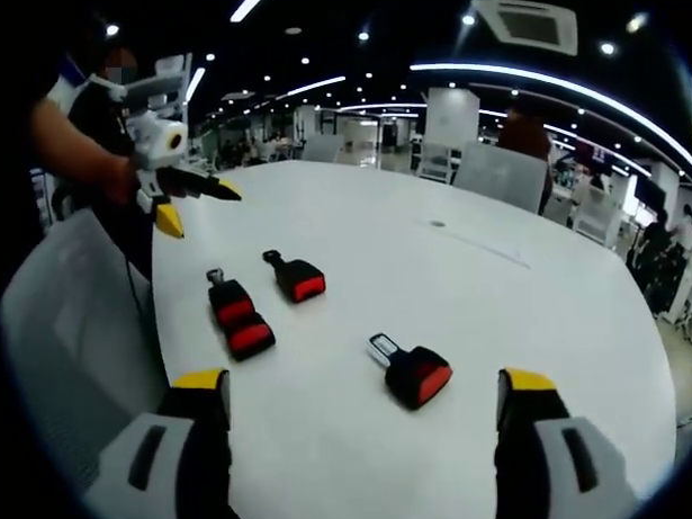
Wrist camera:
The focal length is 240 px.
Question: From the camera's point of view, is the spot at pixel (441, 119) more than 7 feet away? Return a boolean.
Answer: True

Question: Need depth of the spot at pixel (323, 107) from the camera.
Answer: 18.0 feet

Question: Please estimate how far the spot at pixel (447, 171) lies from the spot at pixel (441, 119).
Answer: 7.5 feet

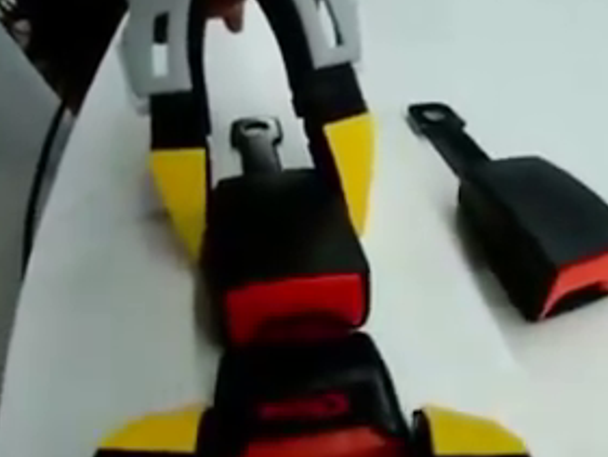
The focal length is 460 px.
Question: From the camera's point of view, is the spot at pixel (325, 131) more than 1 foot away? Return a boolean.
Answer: False

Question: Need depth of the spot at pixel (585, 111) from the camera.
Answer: 0.9 feet

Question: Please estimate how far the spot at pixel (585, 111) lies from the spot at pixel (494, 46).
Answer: 0.4 feet

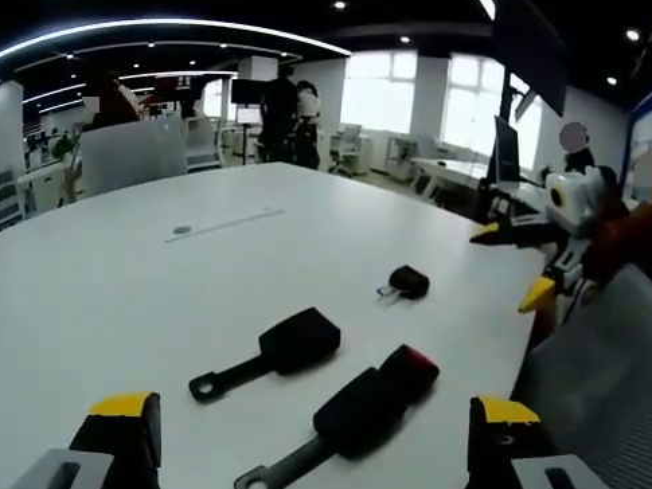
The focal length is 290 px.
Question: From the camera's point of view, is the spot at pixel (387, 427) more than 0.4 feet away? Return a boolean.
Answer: True

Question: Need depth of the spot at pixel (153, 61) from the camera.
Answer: 15.3 feet

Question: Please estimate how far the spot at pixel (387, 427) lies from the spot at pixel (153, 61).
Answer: 24.4 feet

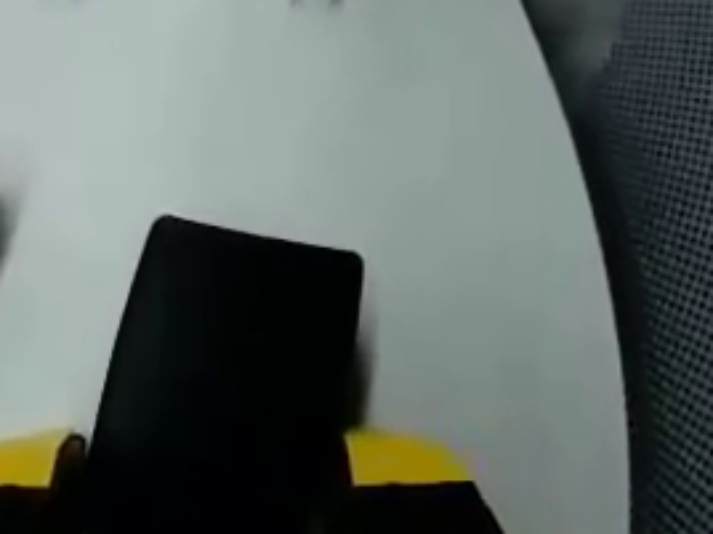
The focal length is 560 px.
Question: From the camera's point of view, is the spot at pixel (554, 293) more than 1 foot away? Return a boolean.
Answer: False

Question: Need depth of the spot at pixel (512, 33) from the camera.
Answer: 0.7 feet

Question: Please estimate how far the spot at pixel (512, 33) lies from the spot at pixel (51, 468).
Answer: 0.8 feet

